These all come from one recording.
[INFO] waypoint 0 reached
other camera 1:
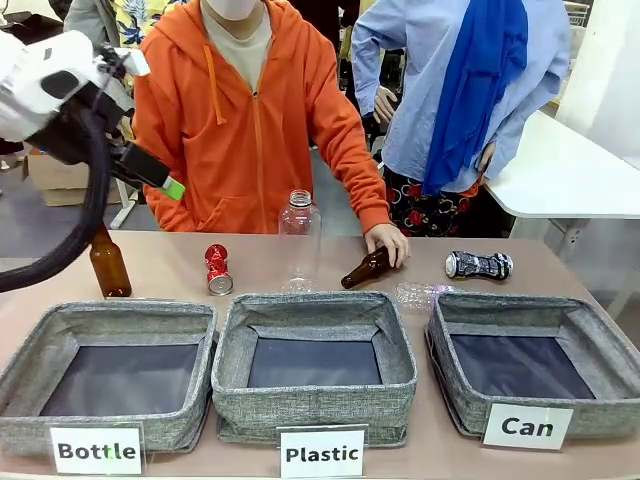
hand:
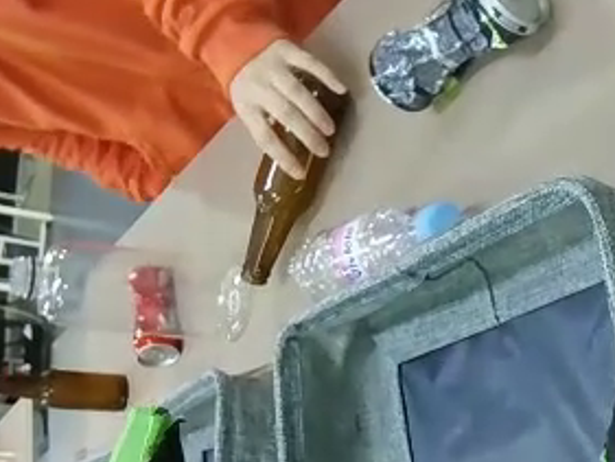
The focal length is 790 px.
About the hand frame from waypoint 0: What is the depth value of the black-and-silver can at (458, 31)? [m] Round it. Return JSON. {"answer_m": 0.49}
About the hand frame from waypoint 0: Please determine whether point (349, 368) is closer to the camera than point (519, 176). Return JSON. {"answer": false}
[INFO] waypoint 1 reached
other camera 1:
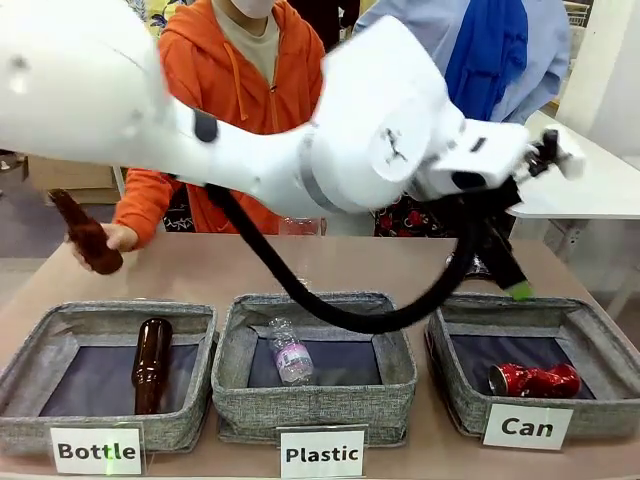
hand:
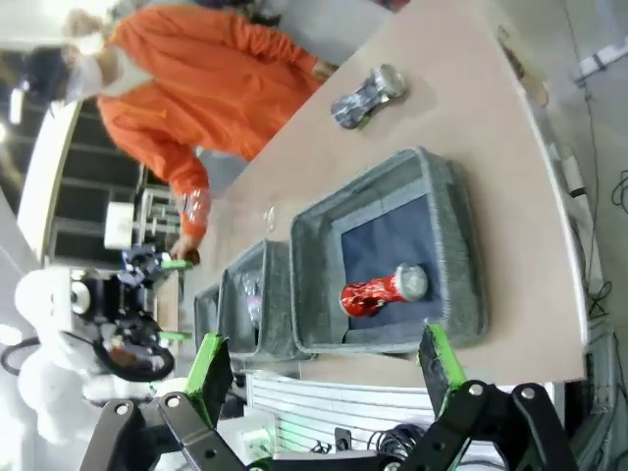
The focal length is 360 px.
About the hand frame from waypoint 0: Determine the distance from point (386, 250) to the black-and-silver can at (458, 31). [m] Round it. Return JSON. {"answer_m": 0.15}
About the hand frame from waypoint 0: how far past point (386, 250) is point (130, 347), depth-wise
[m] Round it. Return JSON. {"answer_m": 0.57}
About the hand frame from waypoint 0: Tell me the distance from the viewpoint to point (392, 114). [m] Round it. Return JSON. {"answer_m": 0.62}
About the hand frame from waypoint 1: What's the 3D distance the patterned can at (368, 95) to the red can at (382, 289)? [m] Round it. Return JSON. {"answer_m": 0.30}
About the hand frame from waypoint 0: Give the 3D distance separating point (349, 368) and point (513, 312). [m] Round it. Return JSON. {"answer_m": 0.15}
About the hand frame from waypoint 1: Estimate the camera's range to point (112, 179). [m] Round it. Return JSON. {"answer_m": 5.65}
